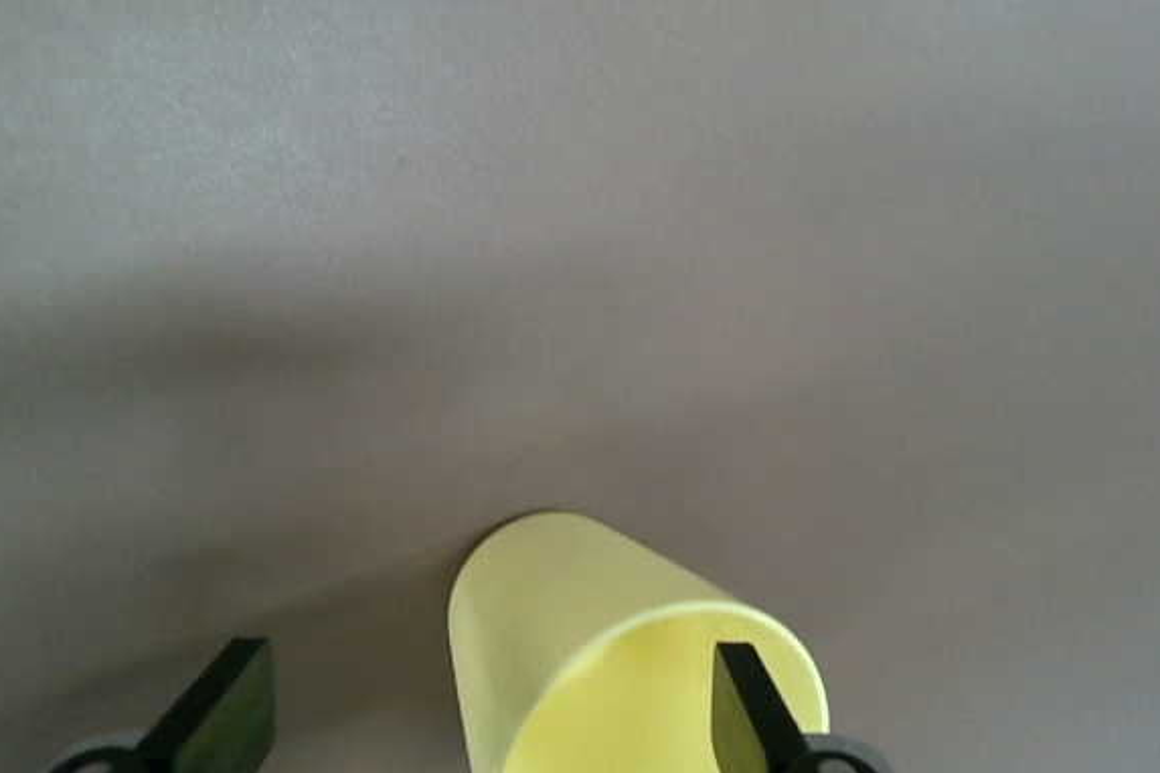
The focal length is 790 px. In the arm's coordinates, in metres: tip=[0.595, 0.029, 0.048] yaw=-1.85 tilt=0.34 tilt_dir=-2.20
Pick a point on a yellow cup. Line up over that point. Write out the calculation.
Yellow cup: at (586, 636)
Where the gripper would land: (495, 659)
Offset right in the image ≈ 0.013 m
Offset up in the image ≈ 0.011 m
Image right, in the arm's axes = (cos(yaw), sin(yaw)) = (cos(-1.85), sin(-1.85)) = (-0.276, -0.961)
Image up, in the arm's axes = (-sin(yaw), cos(yaw)) = (0.961, -0.276)
Move = offset right * image right + offset up * image up = 0.013 * (-0.276, -0.961) + 0.011 * (0.961, -0.276) = (0.007, -0.016) m
Target = tip + move = (0.595, 0.029) + (0.007, -0.016) = (0.602, 0.013) m
Length of the move = sqrt(0.007^2 + (-0.016)^2) = 0.017 m
Lined up before the move (within 0.02 m)? 0.017 < 0.02, so yes
